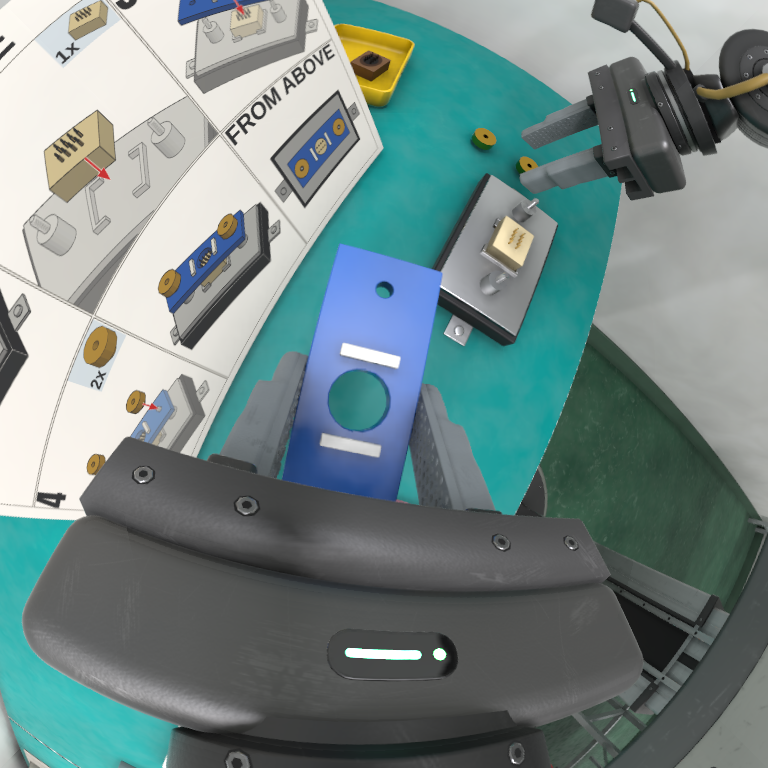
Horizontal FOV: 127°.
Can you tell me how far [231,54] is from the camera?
5.05 inches

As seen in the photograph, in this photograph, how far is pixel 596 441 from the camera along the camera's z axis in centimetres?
126.9

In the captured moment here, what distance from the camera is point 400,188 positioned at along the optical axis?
1.021 ft

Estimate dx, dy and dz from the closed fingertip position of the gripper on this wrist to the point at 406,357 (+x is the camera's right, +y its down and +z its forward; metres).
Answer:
(0.021, -0.013, -0.009)

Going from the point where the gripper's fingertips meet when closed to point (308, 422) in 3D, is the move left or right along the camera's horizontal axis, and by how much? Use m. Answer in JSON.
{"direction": "left", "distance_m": 0.019}

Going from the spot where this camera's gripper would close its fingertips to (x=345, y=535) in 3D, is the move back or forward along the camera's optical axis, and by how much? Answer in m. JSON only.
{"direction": "back", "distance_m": 0.096}

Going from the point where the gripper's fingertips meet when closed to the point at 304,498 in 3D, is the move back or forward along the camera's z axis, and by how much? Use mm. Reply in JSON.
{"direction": "back", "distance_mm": 92}

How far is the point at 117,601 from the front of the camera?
0.098 feet

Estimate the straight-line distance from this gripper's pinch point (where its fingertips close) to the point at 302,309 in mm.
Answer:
165

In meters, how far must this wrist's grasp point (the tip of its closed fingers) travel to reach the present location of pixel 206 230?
0.151

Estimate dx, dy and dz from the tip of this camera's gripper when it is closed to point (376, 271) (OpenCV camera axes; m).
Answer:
(0.008, -0.050, -0.010)

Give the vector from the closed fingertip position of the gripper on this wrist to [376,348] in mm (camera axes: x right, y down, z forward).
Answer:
(8, -16, -12)

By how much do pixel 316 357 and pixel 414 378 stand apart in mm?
41

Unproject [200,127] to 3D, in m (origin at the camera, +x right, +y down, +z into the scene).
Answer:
(-0.110, -0.154, 0.146)

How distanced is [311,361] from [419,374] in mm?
45

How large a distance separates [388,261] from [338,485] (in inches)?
3.81

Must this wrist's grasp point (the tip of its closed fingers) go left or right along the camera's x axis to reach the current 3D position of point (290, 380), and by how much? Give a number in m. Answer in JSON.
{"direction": "left", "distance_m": 0.022}

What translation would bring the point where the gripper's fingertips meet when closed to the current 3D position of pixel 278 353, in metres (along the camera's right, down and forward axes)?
(-0.079, -0.028, 0.134)

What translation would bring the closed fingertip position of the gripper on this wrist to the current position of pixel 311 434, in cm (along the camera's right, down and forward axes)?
(-1.7, 1.8, -1.9)

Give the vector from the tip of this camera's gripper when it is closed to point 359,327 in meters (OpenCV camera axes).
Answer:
(0.001, -0.025, -0.013)
